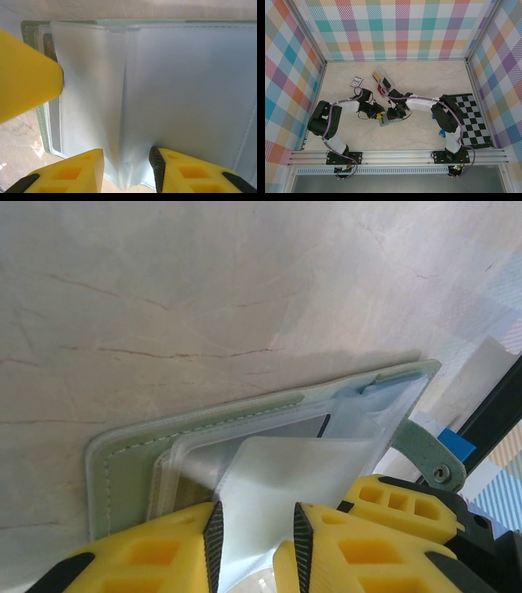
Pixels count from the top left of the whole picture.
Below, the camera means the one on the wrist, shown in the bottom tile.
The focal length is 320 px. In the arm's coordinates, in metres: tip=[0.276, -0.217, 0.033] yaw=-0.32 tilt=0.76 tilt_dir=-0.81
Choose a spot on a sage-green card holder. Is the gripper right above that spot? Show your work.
Sage-green card holder: pixel (122, 462)
Going straight down, the gripper lands at: (237, 495)
Offset right in the picture ≈ -0.025 m
Offset up in the picture ≈ 0.033 m
Picture right, in the arm's axes = (cos(yaw), sin(yaw)) = (cos(-0.32), sin(-0.32)) = (0.949, -0.315)
Picture up, in the arm's axes = (-sin(yaw), cos(yaw)) = (0.315, 0.949)
Move = offset right × picture right + offset up × picture up = -0.025 × (0.949, -0.315) + 0.033 × (0.315, 0.949) = (-0.013, 0.039) m
Target = tip + move = (0.276, -0.217) + (-0.013, 0.039) = (0.263, -0.178) m
Length of the move = √((-0.013)² + 0.039²) = 0.041 m
Lined up (within 0.02 m)? 0.041 ≥ 0.02, so no
